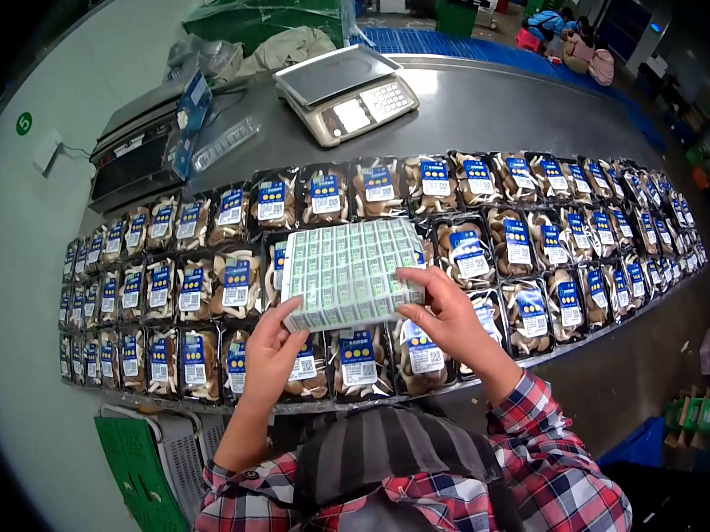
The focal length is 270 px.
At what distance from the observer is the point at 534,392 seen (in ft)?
0.833

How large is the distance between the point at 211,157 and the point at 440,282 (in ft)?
2.557

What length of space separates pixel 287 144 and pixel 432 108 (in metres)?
0.455

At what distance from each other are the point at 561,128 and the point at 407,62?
62.4 cm

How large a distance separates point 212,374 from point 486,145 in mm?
868

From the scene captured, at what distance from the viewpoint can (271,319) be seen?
29.5 cm

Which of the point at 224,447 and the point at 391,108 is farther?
the point at 391,108

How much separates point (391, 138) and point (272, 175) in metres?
0.331

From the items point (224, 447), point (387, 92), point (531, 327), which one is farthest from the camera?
point (387, 92)

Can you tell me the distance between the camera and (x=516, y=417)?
257 millimetres

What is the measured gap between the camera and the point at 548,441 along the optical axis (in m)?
0.210

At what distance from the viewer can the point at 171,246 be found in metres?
0.587

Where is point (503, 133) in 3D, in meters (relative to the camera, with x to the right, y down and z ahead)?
(0.434, -0.398, 0.656)

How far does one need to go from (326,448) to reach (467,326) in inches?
7.78

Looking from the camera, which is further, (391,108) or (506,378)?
(391,108)

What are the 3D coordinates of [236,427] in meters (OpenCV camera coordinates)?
(-0.149, 0.195, 0.268)

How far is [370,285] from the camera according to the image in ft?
1.028

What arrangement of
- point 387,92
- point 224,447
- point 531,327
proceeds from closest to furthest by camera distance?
point 224,447 → point 531,327 → point 387,92

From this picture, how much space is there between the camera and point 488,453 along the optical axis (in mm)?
196

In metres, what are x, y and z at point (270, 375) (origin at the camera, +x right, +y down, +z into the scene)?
(-0.098, 0.123, 0.284)

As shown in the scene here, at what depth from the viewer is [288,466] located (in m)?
0.205

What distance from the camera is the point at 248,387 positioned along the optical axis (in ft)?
0.918

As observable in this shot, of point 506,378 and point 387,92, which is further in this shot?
point 387,92
